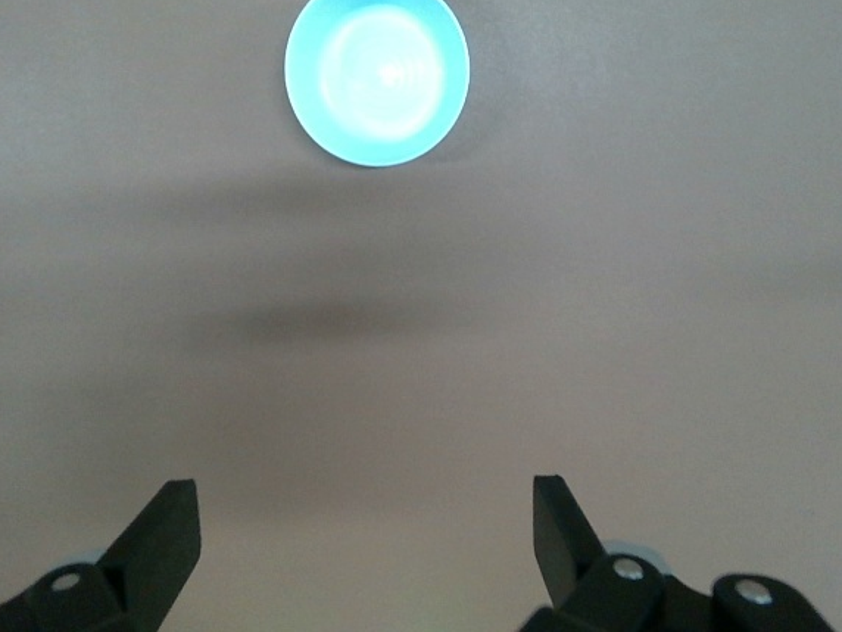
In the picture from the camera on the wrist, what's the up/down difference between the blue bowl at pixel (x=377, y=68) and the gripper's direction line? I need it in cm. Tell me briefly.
Roughly 18.3 cm up.

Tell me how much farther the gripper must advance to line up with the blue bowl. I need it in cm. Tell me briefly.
26.9 cm in the pointing direction.

